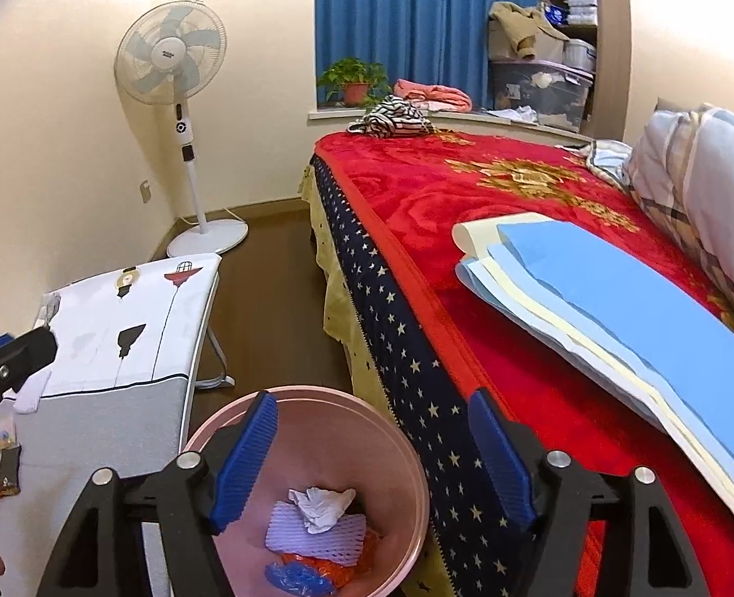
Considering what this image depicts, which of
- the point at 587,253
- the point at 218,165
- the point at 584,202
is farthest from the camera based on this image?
the point at 218,165

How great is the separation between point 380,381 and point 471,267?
17.6 cm

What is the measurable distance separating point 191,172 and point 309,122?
593mm

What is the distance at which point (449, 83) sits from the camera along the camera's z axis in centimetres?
189.6

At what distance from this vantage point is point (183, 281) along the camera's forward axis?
0.51 meters

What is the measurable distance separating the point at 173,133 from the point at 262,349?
1.16m

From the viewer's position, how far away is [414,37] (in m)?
1.66

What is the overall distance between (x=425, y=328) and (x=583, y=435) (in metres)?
0.14

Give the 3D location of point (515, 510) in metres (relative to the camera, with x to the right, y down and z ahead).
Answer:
(0.036, 0.051, 0.061)

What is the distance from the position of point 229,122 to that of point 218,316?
0.93 m

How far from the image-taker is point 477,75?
186.3 centimetres

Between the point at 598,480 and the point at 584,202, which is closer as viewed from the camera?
the point at 598,480

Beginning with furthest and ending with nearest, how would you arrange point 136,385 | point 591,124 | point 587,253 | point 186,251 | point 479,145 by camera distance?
point 591,124
point 186,251
point 479,145
point 136,385
point 587,253

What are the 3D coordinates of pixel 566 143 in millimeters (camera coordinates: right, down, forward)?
(1291, -1033, 1670)

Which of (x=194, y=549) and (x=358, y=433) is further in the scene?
(x=358, y=433)

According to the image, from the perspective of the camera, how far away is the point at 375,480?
0.35 m

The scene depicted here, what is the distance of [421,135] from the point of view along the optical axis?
88.4 centimetres

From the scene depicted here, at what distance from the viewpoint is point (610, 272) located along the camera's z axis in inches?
9.07

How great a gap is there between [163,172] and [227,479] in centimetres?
167.4

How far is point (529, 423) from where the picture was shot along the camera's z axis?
0.534ft

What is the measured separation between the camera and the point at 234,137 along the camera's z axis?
4.275ft

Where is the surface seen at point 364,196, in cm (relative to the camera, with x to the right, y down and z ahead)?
(-0.3, -15.3, 47.1)

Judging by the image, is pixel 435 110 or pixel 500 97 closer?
pixel 435 110
